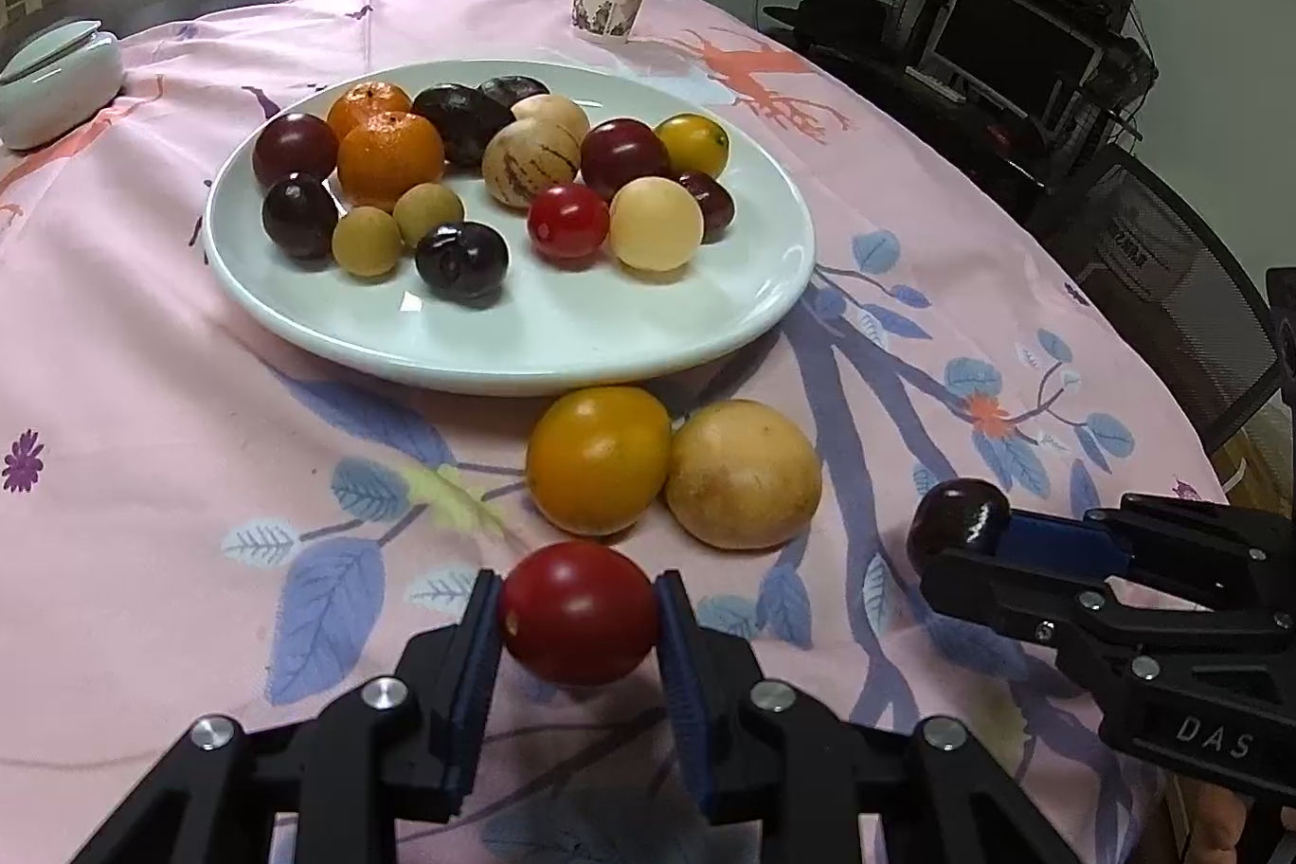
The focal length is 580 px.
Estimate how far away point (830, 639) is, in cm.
15.1
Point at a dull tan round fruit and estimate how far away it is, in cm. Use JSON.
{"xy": [743, 473], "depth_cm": 14.7}
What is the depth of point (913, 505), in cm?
18.1
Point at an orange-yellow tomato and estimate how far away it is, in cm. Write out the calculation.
Location: (601, 459)
Endpoints: (526, 461), (669, 461)
Size in the image = 669 − 526 = 143 px
Physical size ≈ 3.7 cm
Depth = focal length × physical size ÷ size in the image = 580 × 3.7 ÷ 143 = 15.0 cm
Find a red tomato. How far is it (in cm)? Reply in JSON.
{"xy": [577, 613], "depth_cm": 10.3}
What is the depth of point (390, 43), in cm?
38.8
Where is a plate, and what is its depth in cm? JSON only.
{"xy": [577, 338], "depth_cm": 19.7}
